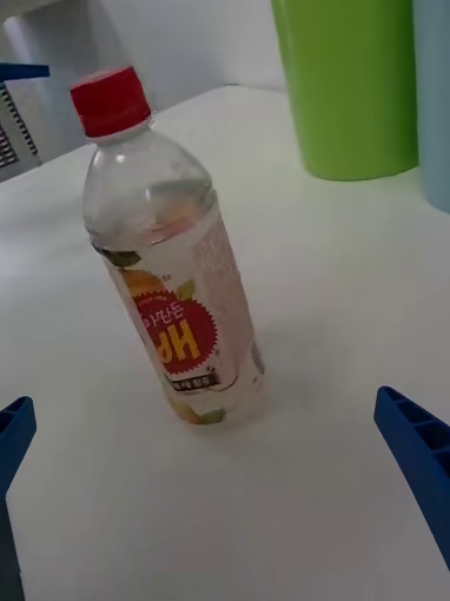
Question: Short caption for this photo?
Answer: Gripper approaching an object on a white table

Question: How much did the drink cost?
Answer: I can't tell its price from the photo.

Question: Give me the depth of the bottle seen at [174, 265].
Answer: ~0.215 metres

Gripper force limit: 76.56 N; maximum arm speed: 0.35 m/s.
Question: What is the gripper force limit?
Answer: 76.56 N

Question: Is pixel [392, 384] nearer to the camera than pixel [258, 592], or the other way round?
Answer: pixel [258, 592]

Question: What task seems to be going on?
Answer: The gripper seems to be reaching to pick up a plastic bottle.

